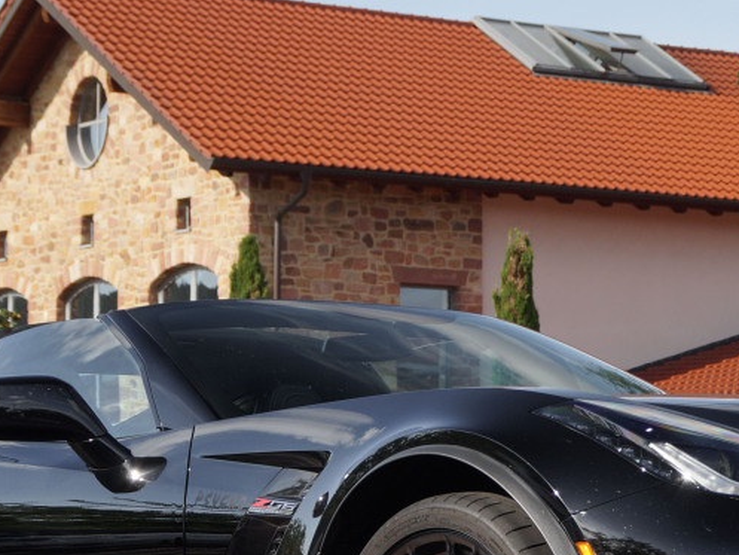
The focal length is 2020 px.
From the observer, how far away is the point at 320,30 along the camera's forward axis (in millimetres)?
30097

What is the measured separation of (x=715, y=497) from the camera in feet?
12.5

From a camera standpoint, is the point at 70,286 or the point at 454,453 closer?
the point at 454,453

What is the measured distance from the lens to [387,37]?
3055 centimetres

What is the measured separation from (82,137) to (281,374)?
2474 cm

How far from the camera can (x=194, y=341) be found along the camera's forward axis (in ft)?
17.4

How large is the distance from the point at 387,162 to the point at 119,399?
20836mm

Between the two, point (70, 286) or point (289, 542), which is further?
point (70, 286)

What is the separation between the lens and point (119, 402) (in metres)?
5.20

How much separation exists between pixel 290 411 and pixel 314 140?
21.5 metres

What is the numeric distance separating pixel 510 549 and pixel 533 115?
82.4 feet

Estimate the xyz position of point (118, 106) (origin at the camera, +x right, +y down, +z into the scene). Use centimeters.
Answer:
(-345, -235, 2831)

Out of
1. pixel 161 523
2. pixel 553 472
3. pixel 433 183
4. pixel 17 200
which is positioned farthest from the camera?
pixel 17 200

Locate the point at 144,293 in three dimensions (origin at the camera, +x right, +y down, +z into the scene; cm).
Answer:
(-302, 23, 2758)

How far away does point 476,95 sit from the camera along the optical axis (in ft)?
95.3

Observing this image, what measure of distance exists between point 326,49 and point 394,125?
2.63m

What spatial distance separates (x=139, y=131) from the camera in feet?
91.4

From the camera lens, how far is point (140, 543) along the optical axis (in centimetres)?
476

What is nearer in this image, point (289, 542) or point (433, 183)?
point (289, 542)

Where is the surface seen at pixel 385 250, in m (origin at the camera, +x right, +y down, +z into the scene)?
(0.22, -0.35, 26.47)

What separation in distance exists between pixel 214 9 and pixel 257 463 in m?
25.6

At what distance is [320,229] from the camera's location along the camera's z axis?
1024 inches

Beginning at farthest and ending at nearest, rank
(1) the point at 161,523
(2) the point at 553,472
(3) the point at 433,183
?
(3) the point at 433,183
(1) the point at 161,523
(2) the point at 553,472
